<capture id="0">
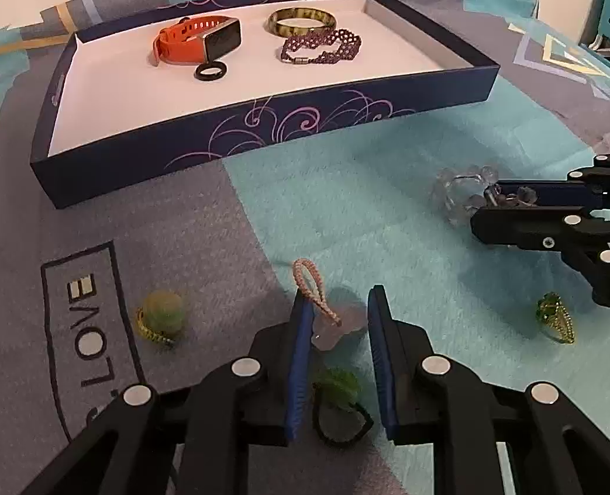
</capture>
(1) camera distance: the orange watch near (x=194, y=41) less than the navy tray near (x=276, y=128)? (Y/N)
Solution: N
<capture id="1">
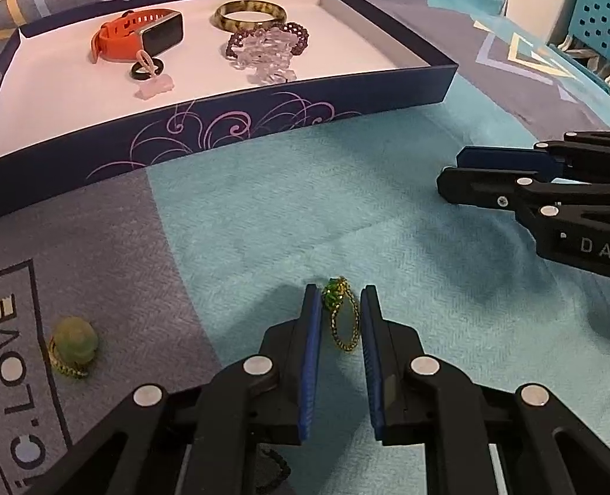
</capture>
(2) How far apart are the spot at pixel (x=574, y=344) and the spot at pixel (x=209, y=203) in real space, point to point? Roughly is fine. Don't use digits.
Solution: seventeen centimetres
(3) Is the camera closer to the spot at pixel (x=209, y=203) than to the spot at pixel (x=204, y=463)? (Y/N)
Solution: N
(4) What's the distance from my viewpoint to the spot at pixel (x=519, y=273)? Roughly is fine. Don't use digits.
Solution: fourteen centimetres
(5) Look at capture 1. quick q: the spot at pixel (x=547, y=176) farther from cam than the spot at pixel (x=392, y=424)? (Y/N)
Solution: Y
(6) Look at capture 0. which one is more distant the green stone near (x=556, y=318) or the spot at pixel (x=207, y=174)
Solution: the spot at pixel (x=207, y=174)
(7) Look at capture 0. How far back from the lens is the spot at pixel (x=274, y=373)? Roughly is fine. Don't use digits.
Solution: eight centimetres
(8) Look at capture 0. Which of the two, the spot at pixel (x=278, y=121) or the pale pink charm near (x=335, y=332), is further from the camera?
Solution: the spot at pixel (x=278, y=121)
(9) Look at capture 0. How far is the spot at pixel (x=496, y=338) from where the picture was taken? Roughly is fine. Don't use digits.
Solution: twelve centimetres
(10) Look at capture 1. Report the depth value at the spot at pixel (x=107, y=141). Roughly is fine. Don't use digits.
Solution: thirteen centimetres
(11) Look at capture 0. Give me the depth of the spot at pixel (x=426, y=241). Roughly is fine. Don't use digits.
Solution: fourteen centimetres
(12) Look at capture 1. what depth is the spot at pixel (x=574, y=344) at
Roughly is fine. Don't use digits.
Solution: twelve centimetres
